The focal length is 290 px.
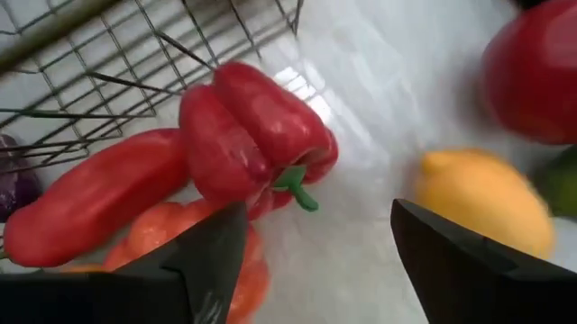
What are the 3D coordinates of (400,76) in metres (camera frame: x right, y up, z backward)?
(0.069, 0.055, -0.183)

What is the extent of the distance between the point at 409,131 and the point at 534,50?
70 mm

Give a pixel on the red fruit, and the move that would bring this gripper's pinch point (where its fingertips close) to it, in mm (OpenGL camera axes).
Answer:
(534, 76), offset (102, 59, -25)

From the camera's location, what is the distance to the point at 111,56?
0.189m

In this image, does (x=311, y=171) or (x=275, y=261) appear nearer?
(x=311, y=171)

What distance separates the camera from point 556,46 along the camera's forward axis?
12.7cm

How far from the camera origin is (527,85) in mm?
136

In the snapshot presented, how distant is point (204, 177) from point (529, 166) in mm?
194

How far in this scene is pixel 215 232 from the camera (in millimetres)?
78

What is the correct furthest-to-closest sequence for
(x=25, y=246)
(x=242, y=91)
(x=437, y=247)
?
(x=25, y=246) > (x=242, y=91) > (x=437, y=247)

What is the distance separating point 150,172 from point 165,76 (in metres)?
0.066

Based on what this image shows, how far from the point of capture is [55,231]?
6.14 inches

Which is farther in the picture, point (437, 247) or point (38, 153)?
point (38, 153)

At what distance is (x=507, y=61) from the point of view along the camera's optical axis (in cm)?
14.6

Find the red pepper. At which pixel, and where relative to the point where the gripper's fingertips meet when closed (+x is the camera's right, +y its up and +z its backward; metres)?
(257, 135), offset (-0.024, 0.030, -0.015)

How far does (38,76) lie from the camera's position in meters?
0.190

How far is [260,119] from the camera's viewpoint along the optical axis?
12.4 centimetres

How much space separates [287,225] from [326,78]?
0.096 meters

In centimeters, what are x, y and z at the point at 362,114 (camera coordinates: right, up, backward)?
(4.6, 3.1, -18.4)
